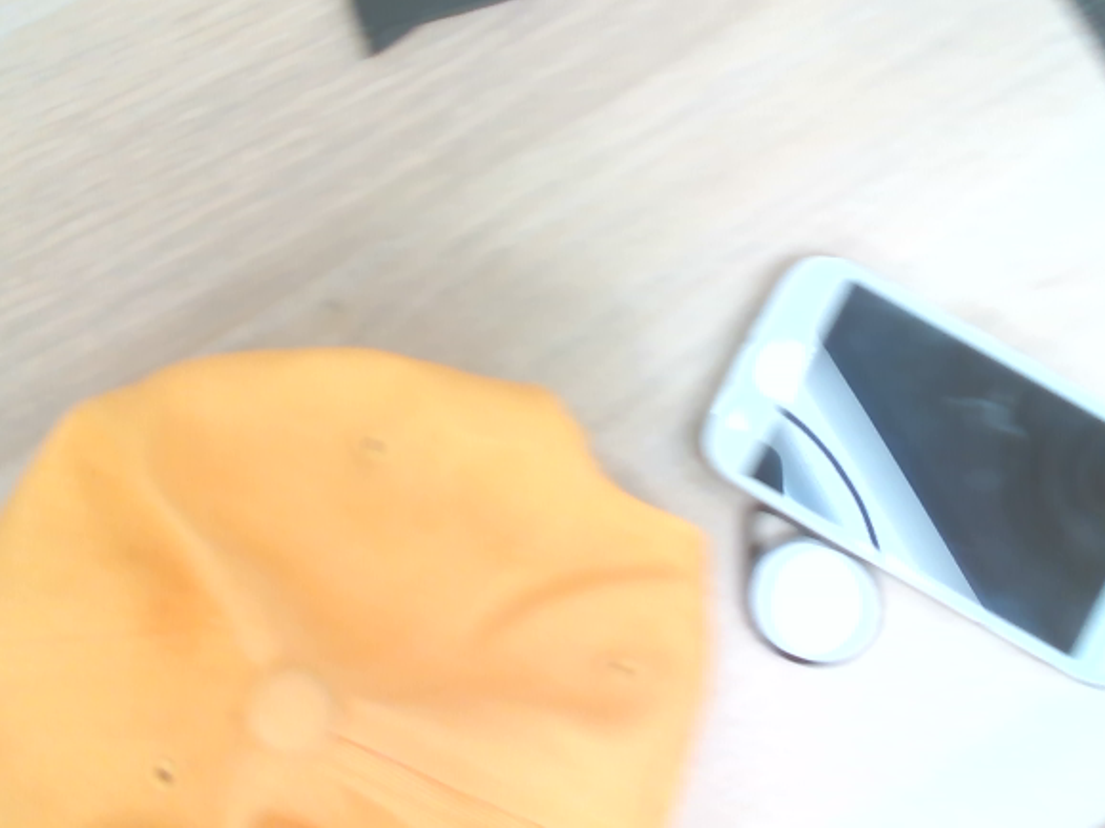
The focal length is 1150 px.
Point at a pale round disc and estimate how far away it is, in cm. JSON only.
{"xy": [815, 603], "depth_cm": 31.2}
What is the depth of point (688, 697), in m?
0.26
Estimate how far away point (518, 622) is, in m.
0.26
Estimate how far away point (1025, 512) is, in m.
0.31
